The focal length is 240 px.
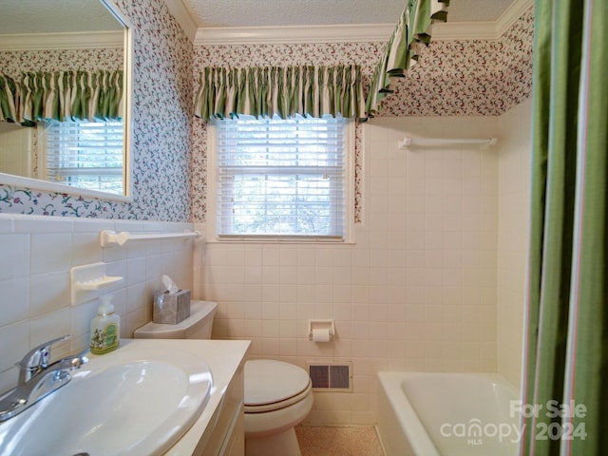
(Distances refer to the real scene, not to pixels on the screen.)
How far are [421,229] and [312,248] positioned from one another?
72cm

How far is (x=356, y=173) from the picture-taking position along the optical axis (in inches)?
63.1

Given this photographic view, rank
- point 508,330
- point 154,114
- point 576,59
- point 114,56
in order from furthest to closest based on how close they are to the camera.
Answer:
point 508,330 → point 154,114 → point 114,56 → point 576,59

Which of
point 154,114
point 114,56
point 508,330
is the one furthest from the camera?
point 508,330

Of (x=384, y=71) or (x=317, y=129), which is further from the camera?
(x=317, y=129)

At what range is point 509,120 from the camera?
1.49 meters

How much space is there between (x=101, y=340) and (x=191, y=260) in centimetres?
82

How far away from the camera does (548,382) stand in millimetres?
466

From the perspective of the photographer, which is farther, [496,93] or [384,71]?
[496,93]

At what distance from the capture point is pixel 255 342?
1580 millimetres

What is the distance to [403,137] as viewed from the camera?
158 centimetres

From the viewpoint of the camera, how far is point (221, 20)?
1513 mm

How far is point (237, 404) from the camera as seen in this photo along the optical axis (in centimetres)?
80

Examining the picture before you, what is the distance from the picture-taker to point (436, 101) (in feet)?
5.16

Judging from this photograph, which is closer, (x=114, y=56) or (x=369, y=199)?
(x=114, y=56)

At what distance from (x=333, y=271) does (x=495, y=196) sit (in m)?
1.15

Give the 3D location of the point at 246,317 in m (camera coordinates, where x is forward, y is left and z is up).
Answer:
(1.59, 0.38, -0.59)

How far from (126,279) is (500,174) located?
7.07ft

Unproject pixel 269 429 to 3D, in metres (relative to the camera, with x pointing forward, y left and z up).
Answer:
(1.08, 0.16, -0.90)

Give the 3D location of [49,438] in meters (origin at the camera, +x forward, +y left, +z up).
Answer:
(0.54, 0.57, -0.47)

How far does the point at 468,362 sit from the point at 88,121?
2.35 m

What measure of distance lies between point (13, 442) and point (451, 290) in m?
1.86

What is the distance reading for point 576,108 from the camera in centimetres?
45
